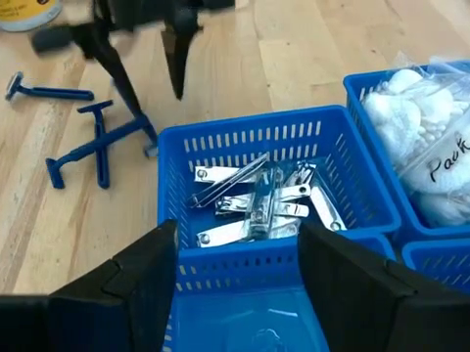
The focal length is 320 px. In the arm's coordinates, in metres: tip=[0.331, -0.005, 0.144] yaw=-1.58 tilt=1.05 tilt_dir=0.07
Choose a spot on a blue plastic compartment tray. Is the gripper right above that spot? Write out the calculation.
Blue plastic compartment tray: pixel (241, 309)
Spot straight below the gripper: (248, 331)
Gap right in the image ≈ -0.003 m
Gap up in the image ≈ 0.015 m
Image right, in the arm's axes = (cos(yaw), sin(yaw)) = (cos(-1.58), sin(-1.58)) = (-0.009, -1.000)
Image up, in the arm's axes = (-sin(yaw), cos(yaw)) = (1.000, -0.009)
Move = gap right × image right + gap up × image up = -0.003 × (-0.009, -1.000) + 0.015 × (1.000, -0.009) = (0.015, 0.003) m
Target = tip + move = (0.331, -0.005) + (0.015, 0.003) = (0.346, -0.002) m
Length of the move = √(0.015² + 0.003²) = 0.015 m
Lined up (within 0.02 m)? 0.015 < 0.02, so yes
